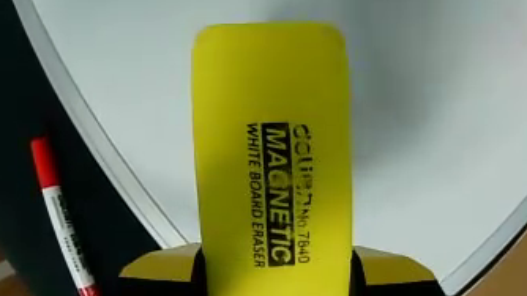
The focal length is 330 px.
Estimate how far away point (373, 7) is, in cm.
19.3
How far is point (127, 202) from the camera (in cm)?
19.7
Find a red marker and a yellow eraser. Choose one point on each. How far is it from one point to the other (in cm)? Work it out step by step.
Red marker: at (43, 158), depth ≈ 19.9 cm
Yellow eraser: at (272, 82), depth ≈ 9.4 cm
Offset in the image plane ≈ 17.7 cm
Depth offset = 19.9 - 9.4 = 10.5 cm
Total distance = √(offset in the image plane² + depth offset²) = √(17.7² + 10.5²) = 20.6 cm
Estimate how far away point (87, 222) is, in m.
0.203
